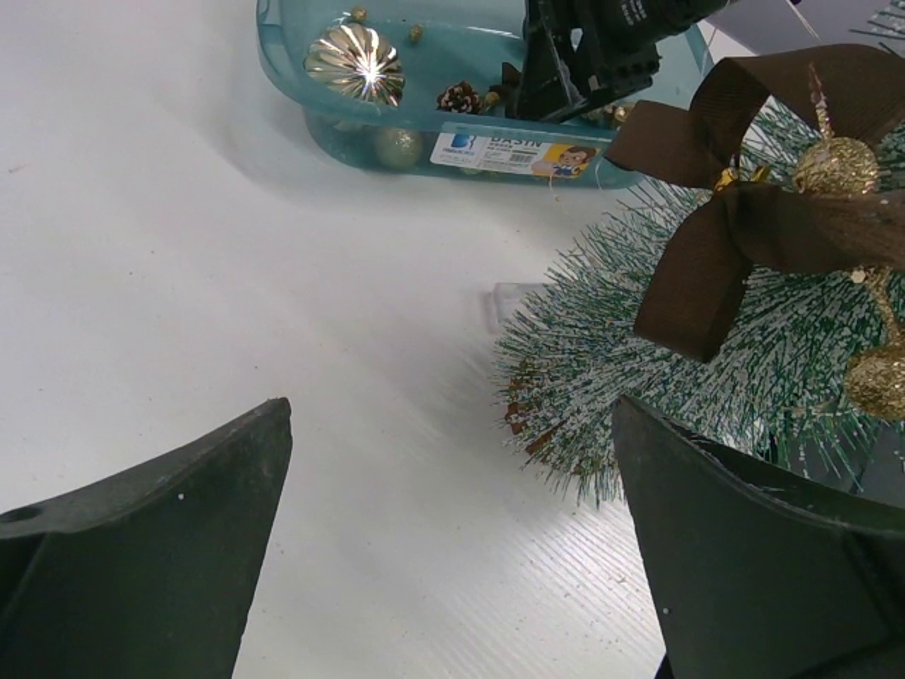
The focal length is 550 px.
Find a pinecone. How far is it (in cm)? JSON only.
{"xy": [460, 98], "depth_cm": 45.1}
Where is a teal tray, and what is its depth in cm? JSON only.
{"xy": [473, 36], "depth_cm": 53.8}
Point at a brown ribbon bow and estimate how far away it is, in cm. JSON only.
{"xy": [761, 225], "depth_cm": 13.0}
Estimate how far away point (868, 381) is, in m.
0.10
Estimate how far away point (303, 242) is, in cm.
39.9
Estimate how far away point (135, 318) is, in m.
0.35
